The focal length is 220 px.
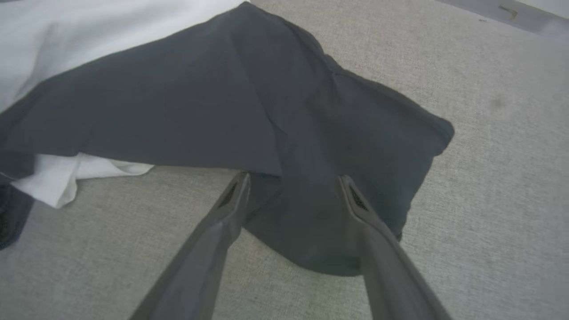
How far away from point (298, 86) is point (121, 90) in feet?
0.377

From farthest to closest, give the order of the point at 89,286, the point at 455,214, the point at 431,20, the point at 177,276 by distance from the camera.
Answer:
the point at 431,20, the point at 455,214, the point at 89,286, the point at 177,276

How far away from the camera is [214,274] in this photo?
0.227ft

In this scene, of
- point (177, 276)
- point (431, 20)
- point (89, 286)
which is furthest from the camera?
point (431, 20)

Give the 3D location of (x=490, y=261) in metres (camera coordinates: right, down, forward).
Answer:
(0.137, 0.069, 0.142)

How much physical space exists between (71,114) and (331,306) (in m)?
0.195

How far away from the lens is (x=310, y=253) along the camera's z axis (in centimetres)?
13.3

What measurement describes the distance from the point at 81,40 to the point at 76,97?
0.052 metres

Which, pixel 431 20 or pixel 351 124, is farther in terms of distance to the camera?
pixel 431 20

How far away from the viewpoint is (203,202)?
0.470 ft

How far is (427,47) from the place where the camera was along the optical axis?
20.2 cm

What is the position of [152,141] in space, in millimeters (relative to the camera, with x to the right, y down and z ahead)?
(-80, -10, 131)

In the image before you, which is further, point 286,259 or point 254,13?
point 254,13

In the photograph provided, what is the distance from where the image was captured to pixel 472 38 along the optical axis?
214 mm

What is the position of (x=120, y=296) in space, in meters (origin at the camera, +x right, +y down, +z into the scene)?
(-0.100, 0.084, 0.128)

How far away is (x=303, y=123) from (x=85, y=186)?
153 millimetres

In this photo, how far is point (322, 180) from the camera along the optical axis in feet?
0.466

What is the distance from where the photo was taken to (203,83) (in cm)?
14.1

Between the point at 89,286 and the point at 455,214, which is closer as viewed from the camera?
the point at 89,286

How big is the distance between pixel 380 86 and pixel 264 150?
0.101 metres

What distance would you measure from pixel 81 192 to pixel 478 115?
0.997ft

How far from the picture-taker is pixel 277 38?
0.523 feet

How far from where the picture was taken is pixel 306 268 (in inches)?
5.25
